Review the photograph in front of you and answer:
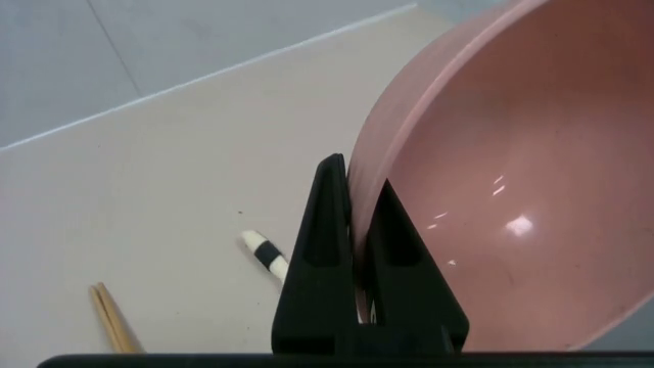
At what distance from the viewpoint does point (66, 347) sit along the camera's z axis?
0.333 m

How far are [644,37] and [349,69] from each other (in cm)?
57.5

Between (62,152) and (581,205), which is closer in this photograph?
(581,205)

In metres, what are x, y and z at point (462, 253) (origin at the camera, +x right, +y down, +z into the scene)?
(0.068, 0.032, 0.161)

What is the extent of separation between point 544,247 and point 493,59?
9.3 centimetres

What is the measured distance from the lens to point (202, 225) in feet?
1.399

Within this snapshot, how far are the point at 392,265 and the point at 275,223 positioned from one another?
0.349m

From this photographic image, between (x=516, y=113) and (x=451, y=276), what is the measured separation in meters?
0.080

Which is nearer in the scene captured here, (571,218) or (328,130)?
(571,218)

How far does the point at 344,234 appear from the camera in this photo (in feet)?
0.274

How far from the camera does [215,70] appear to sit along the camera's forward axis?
2.035 feet

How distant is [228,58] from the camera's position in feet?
2.020

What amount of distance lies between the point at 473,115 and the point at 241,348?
0.964ft

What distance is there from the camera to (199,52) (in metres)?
0.579

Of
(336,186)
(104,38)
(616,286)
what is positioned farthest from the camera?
(104,38)

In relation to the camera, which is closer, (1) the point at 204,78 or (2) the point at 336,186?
(2) the point at 336,186

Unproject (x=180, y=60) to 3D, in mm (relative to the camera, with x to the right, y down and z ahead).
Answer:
(-247, -219, 571)

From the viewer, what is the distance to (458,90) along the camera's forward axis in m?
0.134

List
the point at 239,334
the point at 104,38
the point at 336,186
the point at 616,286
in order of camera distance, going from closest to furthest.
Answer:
the point at 336,186, the point at 616,286, the point at 239,334, the point at 104,38

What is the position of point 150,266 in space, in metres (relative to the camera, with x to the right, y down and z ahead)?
(-0.204, 0.092, 0.390)

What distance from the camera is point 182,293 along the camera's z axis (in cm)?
36.4

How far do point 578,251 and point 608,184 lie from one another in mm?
33

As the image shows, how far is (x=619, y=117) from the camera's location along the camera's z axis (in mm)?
133
